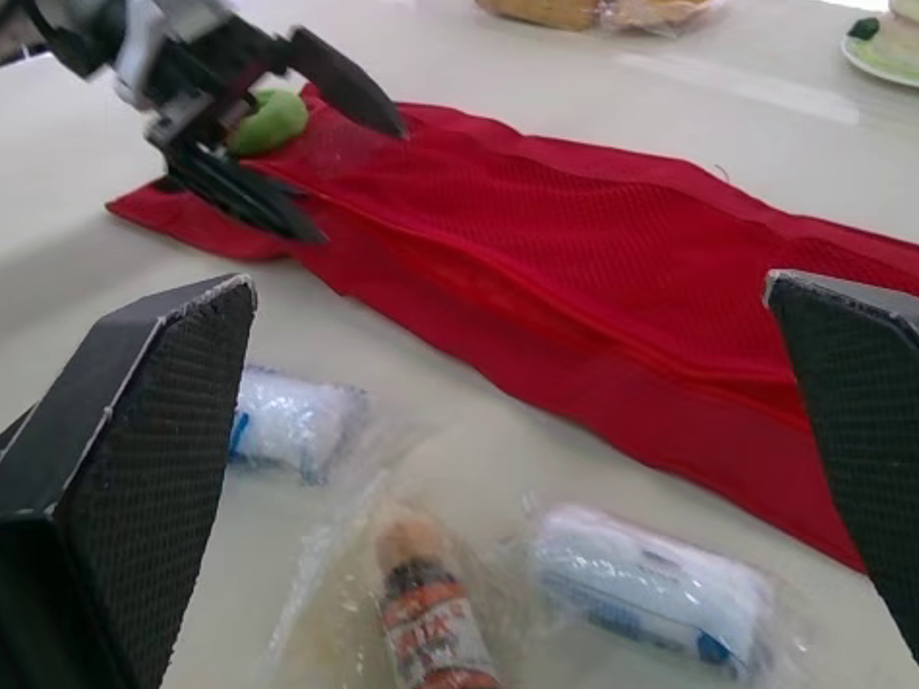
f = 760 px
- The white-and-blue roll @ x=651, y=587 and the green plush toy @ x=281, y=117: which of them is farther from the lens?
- The green plush toy.
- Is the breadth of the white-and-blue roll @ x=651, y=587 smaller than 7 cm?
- Yes.
